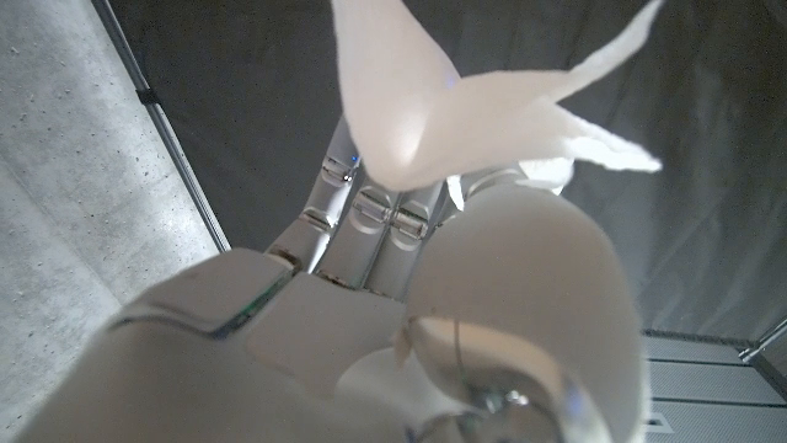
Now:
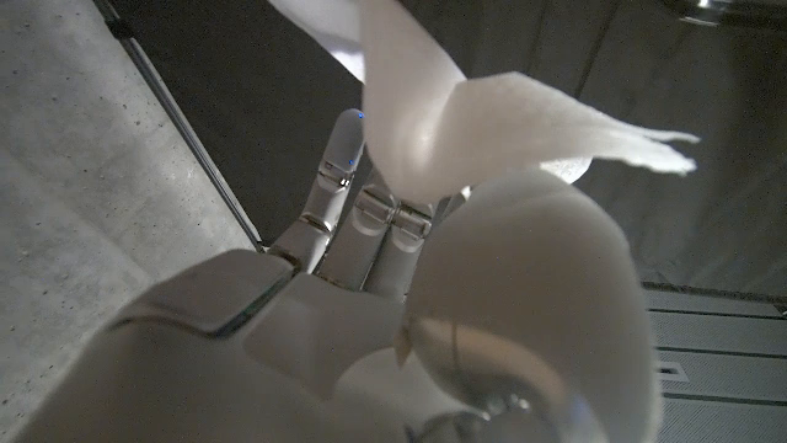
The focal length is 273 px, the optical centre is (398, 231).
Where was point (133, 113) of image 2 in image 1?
[143, 165]
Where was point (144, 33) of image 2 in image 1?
[167, 100]
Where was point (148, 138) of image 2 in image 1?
[153, 187]
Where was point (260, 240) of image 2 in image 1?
hidden
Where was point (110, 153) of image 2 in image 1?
[117, 200]
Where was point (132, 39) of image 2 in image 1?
[156, 105]
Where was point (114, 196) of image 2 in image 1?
[114, 240]
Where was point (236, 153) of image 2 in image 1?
[236, 202]
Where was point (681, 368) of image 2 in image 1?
[665, 419]
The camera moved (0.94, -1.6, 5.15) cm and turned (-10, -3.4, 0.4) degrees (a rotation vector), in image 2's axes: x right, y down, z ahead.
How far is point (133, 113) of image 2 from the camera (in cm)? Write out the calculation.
In image 1: (143, 165)
Lens distortion: small, but non-square pixels can throw off triangulation
Depth by eye ≈ 56.0 cm
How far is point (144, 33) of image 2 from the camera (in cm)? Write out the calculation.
In image 1: (167, 100)
Lens distortion: small, but non-square pixels can throw off triangulation
Depth by eye ≈ 46.8 cm
